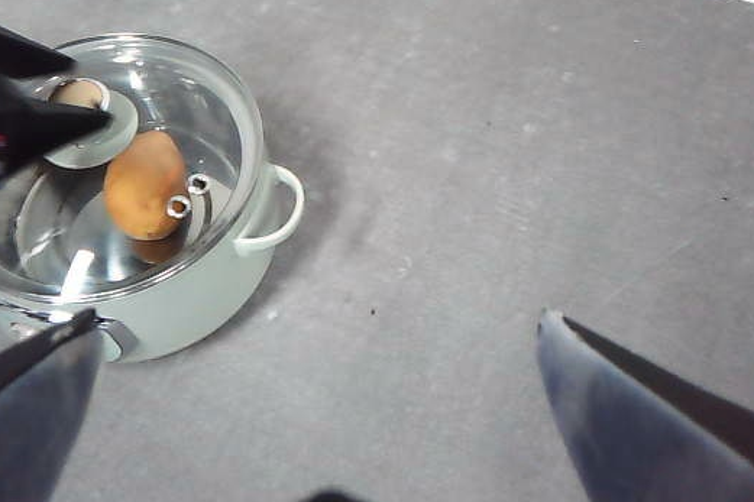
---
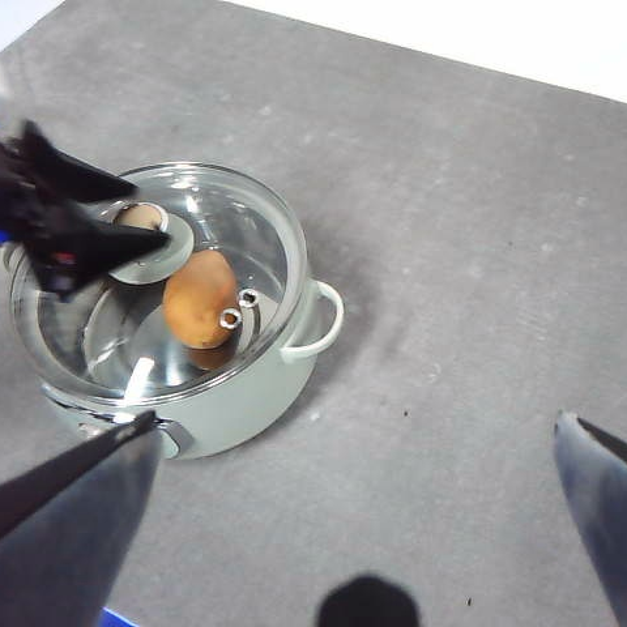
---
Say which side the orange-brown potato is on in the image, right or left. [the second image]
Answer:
Left.
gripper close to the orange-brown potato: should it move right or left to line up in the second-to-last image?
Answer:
Left.
